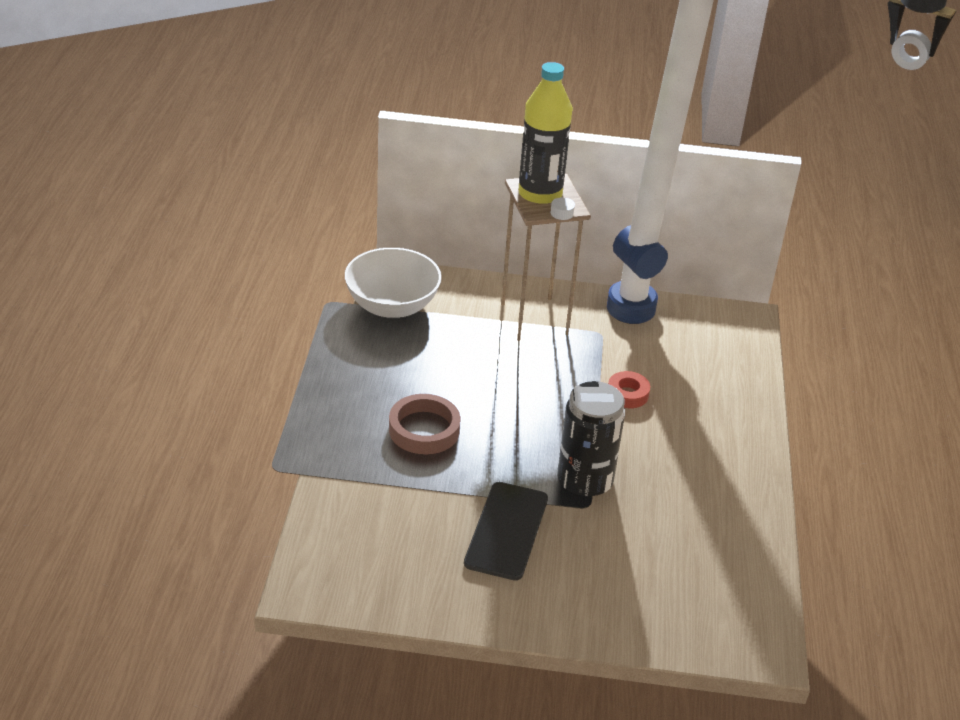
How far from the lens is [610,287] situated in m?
2.179

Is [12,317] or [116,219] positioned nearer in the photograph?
[12,317]

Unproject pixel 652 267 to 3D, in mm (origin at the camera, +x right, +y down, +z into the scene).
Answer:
(261, -140, 2102)

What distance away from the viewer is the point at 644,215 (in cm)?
205.4

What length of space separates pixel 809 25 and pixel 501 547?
11.492 ft

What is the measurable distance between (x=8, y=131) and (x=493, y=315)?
7.623 ft

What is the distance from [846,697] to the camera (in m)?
2.584

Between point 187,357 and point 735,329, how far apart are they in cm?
151.4

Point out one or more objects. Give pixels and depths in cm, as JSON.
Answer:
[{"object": "cap", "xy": [562, 208], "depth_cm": 196.1}]

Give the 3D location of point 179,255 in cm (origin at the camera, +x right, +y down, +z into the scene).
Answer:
(-76.4, -26.6, 353.6)

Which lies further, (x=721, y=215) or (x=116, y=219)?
(x=116, y=219)

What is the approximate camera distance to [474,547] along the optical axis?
176.6 cm

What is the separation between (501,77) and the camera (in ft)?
14.332

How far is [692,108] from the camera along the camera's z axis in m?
4.286

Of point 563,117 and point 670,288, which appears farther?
point 670,288

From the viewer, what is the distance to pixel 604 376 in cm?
205.9

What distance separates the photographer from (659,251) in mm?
2088

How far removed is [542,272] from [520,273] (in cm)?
3.9
